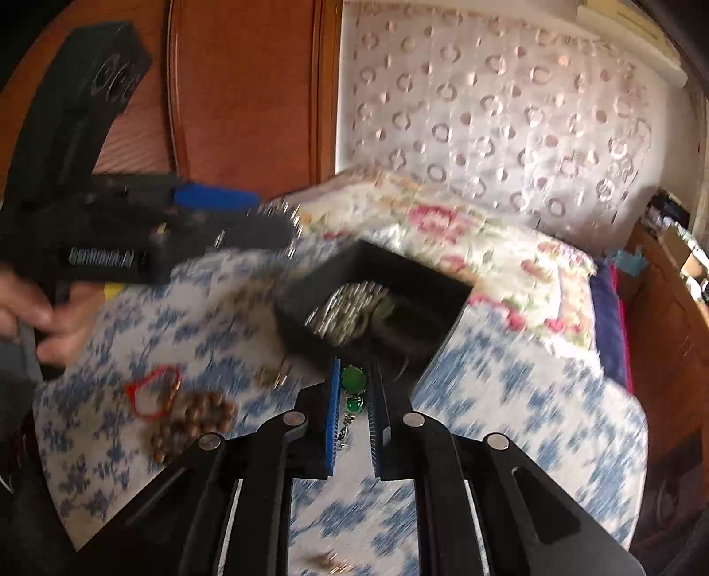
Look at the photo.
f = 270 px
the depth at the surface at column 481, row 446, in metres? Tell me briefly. Close to 0.063 m.
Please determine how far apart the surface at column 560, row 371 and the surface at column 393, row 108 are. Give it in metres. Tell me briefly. About 2.080 m, straight-line.
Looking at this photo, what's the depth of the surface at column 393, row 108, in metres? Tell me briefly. 1.663 m.
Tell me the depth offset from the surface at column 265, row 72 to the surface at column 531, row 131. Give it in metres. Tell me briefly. 0.502 m.
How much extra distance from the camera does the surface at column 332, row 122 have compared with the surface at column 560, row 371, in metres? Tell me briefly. 1.671 m.
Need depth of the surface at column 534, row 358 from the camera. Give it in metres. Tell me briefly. 0.233 m from the camera.
